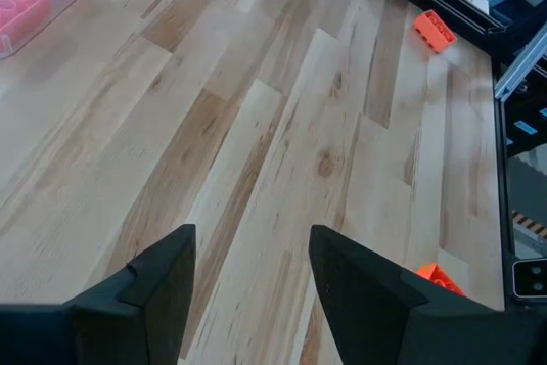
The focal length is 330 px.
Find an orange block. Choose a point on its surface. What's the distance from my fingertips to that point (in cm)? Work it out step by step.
Where the fingertips would meet: at (259, 242), depth ≈ 11.0 cm
Orange block: at (431, 28), depth ≈ 50.6 cm
Ahead = object depth - fingertip depth = 50.6 - 11.0 = 39.6 cm
Right of the fingertips ≈ 30.4 cm
Down from the fingertips ≈ -26.0 cm
Distance = sqrt(ahead^2 + right^2 + down^2) = sqrt(39.6^2 + 30.4^2 + (-26.0)^2) = 56.3 cm
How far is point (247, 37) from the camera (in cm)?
38.1
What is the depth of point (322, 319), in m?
0.280
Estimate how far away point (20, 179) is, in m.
0.241
